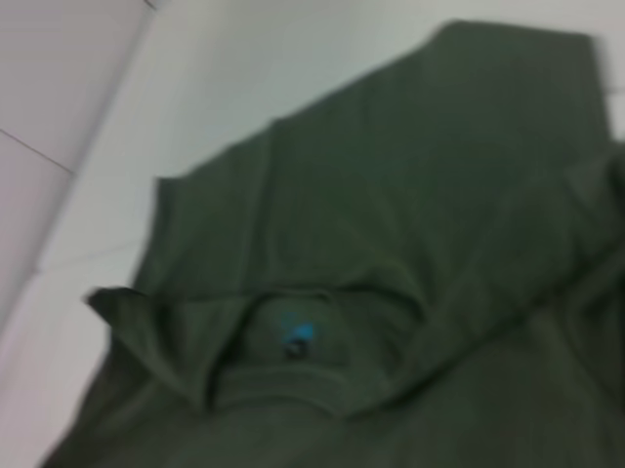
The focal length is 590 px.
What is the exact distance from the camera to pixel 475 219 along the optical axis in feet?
1.293

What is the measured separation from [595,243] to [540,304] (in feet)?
0.145

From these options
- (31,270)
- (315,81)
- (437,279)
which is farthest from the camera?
(31,270)

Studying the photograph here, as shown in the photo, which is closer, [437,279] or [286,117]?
[437,279]

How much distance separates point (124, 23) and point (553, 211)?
3.266 ft

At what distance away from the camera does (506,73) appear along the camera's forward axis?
0.443m

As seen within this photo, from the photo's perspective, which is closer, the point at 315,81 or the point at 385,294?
the point at 385,294

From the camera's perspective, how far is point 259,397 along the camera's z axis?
44.6 cm

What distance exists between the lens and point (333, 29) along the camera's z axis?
66.0 centimetres

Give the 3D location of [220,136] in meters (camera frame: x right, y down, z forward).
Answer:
(-0.120, -0.121, 0.723)

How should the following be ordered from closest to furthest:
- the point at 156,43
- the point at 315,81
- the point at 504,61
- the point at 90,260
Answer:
the point at 504,61 → the point at 315,81 → the point at 90,260 → the point at 156,43

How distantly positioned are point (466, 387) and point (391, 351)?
6.0 cm

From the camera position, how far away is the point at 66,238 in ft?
2.982

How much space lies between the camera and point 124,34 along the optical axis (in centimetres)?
112.0

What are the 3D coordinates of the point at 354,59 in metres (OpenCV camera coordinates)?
(0.037, -0.178, 0.599)

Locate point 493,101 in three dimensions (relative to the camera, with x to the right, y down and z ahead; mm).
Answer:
(128, -99, 437)

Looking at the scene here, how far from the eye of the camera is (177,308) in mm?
587

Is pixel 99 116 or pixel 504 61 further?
pixel 99 116

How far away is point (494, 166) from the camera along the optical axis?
0.406 meters

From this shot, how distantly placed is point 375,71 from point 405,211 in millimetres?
182

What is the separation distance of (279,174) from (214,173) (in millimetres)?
128

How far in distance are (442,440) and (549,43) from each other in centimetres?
28.9

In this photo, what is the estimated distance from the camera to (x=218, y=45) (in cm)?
87.4
